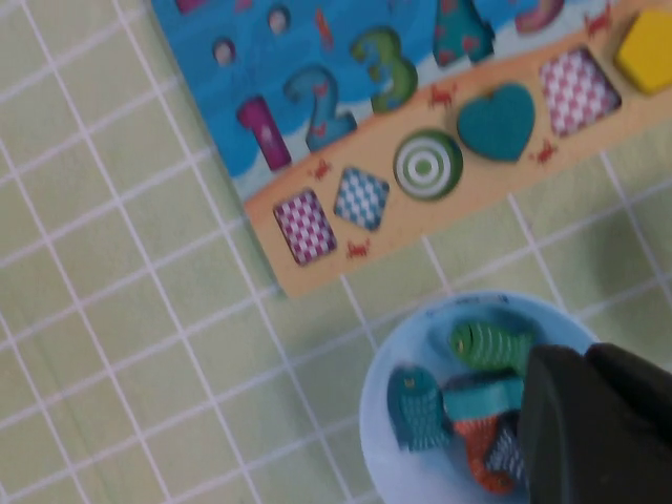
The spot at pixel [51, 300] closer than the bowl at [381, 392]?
no

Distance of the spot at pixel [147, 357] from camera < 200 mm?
no

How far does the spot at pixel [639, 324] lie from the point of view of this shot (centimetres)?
Approximately 32.0 cm.

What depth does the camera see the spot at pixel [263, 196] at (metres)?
The camera is 0.346 m from the spot at pixel [263, 196].

